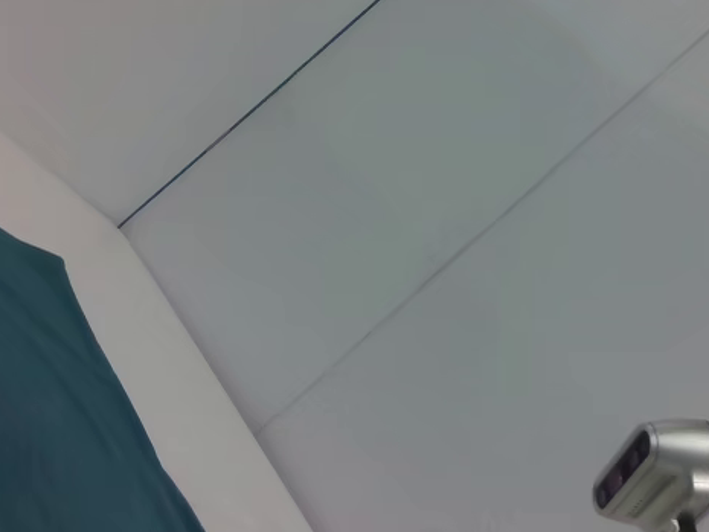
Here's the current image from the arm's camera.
Can you tell how far point x=496, y=70 is from the camera, in centimeters? Somewhere near 117 cm.
From this vantage point, how far off is point x=259, y=480, in centimeters? It's 94 cm away.
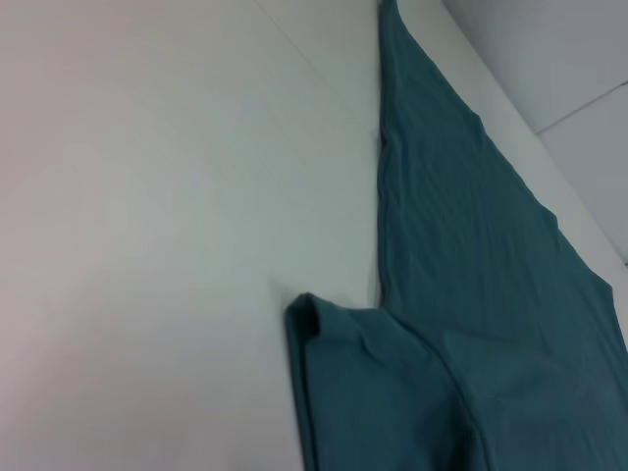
Can you tell how far point x=443, y=92 is from the camera, in centimeters? Somewhere near 61 cm.
From this vantage point, how far off is point x=183, y=437, in centimeters? It's 17 cm away.
